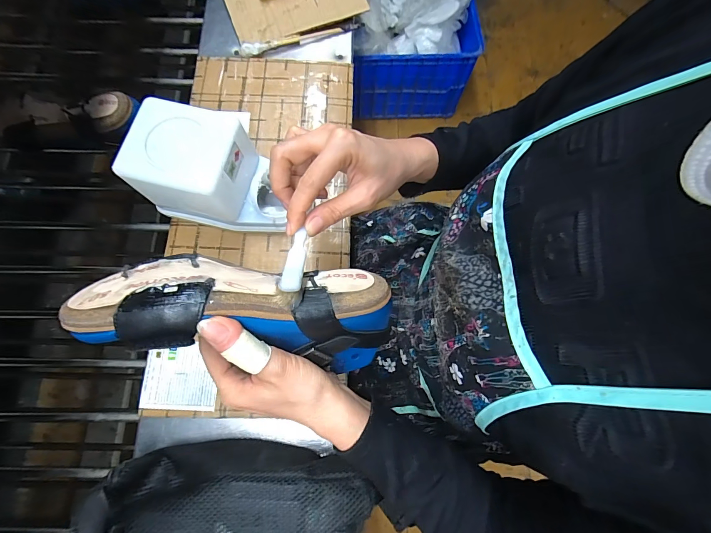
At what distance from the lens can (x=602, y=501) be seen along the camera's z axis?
155mm

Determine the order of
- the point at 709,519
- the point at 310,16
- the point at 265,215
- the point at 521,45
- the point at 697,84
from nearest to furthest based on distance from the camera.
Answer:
the point at 709,519
the point at 697,84
the point at 265,215
the point at 310,16
the point at 521,45

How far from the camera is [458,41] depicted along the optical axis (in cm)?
121.5

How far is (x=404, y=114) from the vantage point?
1387 mm

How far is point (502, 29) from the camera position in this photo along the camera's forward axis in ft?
4.960

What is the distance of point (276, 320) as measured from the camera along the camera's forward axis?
219mm

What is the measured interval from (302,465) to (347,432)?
4.18 inches

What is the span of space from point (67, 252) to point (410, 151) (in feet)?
2.730

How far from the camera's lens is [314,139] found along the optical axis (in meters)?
0.247

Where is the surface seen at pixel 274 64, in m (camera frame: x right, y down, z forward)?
(-0.121, -0.304, 0.492)

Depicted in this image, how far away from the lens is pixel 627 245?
149mm

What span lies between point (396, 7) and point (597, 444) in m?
1.355

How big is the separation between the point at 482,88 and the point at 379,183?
1.500 meters

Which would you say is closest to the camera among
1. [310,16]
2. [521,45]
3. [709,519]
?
[709,519]

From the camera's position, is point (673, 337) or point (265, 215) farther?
point (265, 215)

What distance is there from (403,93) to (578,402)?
4.401 feet

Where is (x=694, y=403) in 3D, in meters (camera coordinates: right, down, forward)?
(0.130, 0.052, 0.125)

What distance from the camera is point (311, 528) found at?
0.291 metres

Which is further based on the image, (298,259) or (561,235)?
(298,259)

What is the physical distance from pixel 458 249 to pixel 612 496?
0.539ft

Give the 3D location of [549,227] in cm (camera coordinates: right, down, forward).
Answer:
(10.8, -2.2, 18.3)

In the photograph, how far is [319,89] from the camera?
486mm

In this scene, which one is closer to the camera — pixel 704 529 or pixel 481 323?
pixel 704 529
